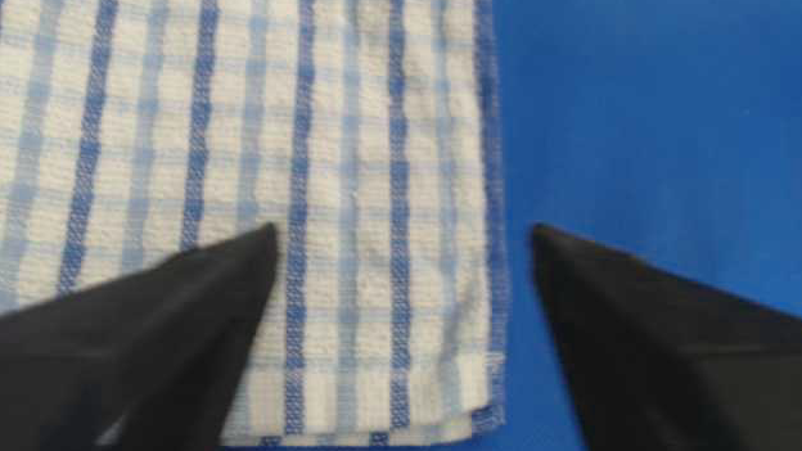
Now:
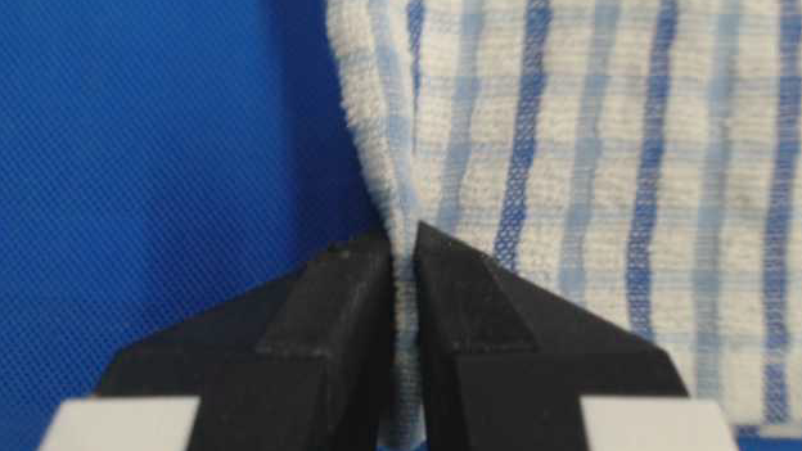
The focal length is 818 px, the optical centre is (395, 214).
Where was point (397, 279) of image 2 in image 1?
moved
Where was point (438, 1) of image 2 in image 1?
[115, 91]
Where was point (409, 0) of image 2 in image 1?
[89, 88]
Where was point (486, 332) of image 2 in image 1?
on the gripper
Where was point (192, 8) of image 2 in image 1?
out of view
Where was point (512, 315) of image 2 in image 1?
on the gripper
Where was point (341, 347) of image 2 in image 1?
on the gripper
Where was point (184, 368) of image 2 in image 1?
on the gripper
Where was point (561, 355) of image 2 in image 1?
on the gripper
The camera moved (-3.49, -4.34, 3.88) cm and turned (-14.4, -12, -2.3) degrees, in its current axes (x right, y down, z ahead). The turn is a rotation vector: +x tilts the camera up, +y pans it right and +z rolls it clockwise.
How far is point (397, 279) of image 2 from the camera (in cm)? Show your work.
Same point in image 1: it moved, so can't triangulate
Estimated depth ≈ 13.9 cm
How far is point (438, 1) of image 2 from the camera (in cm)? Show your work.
Same point in image 1: (115, 91)
Lens distortion: small
Without the rotation = (115, 91) rotated by (14.4, 12, 2.3) degrees = (293, -129)
Disparity in x = 293 − 438 = -145 px
Pixels from centre = 293 − 395 = -102 px
Depth = (focal length × move right − pixels from centre × move ahead) ÷ disparity = (818 × (-3.49) − (-102) × 3.88) ÷ (-145) = (-2854.82 − (-395.76)) ÷ (-145) = -2459.06 ÷ (-145) = 17.0 cm
